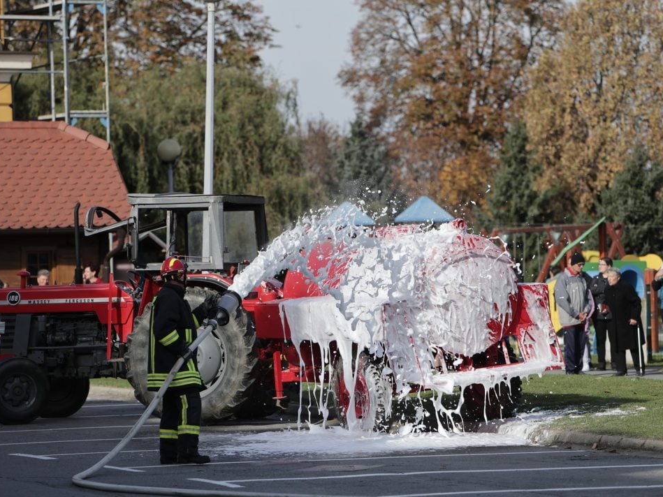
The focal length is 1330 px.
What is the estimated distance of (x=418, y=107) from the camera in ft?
177

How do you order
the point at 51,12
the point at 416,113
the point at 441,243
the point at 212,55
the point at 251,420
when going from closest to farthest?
the point at 441,243, the point at 251,420, the point at 212,55, the point at 51,12, the point at 416,113

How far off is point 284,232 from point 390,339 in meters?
1.73

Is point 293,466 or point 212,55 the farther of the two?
point 212,55

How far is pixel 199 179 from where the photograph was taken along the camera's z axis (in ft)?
121

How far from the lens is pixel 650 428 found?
12.5 meters

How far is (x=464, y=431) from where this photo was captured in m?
13.6

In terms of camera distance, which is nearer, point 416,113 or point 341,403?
point 341,403

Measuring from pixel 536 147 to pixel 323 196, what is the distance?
11870mm

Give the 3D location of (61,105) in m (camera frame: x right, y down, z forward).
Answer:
(-7.48, -3.97, 36.60)

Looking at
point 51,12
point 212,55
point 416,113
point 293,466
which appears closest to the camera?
point 293,466

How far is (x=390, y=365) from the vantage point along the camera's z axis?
42.1ft

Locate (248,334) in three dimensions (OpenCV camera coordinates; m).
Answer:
(-0.89, 0.91, 14.11)

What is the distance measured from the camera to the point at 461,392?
42.4 feet

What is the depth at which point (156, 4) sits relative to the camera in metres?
46.2

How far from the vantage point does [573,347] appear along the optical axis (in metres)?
20.3

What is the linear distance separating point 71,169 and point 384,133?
34.7m

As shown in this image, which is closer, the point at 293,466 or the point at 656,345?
the point at 293,466

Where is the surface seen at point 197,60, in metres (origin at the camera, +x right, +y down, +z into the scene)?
(-4.33, -6.07, 42.72)

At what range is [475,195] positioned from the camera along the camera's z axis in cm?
5439

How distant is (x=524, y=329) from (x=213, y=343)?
334cm

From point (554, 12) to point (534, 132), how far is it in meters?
7.62

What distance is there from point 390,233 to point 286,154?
2472 cm
